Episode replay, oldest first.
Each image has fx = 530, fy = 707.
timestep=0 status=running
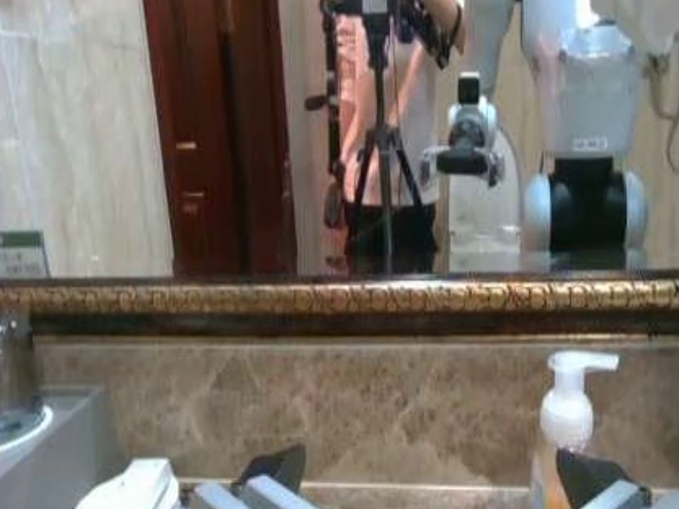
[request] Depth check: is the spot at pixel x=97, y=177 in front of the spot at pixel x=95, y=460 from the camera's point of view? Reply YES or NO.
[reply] NO
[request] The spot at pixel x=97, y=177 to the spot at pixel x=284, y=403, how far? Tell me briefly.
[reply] Just about 618 mm.
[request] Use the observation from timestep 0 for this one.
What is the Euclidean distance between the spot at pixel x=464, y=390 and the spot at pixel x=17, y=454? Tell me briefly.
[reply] Estimated: 414 mm.
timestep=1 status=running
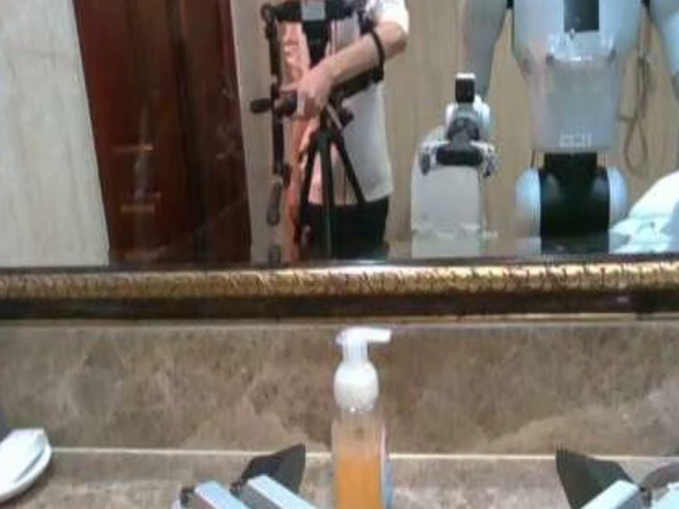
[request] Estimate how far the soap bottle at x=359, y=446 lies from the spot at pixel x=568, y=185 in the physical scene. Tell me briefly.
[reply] Looks like 874 mm.
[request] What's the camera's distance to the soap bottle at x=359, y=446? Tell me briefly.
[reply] About 478 mm from the camera.
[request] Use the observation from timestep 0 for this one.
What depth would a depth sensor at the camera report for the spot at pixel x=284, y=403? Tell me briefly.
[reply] It's about 562 mm away.
